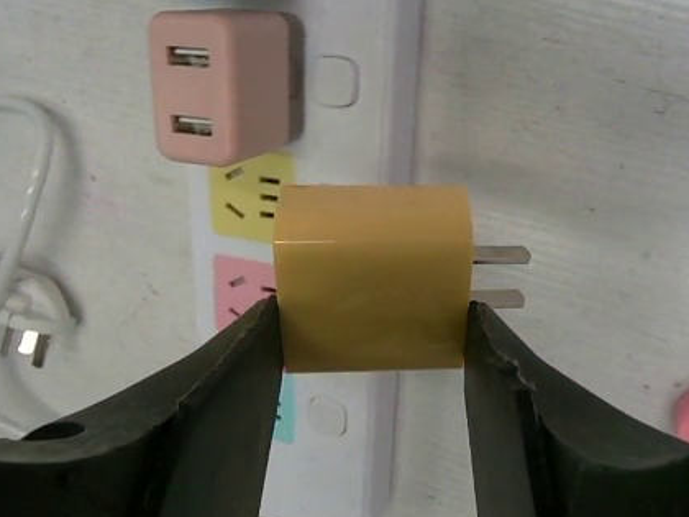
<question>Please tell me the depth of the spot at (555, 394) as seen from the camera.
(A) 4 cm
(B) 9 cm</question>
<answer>(B) 9 cm</answer>
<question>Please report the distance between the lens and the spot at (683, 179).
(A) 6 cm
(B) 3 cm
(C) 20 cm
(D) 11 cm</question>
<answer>(C) 20 cm</answer>
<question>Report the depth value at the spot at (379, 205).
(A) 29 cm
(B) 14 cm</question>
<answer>(B) 14 cm</answer>
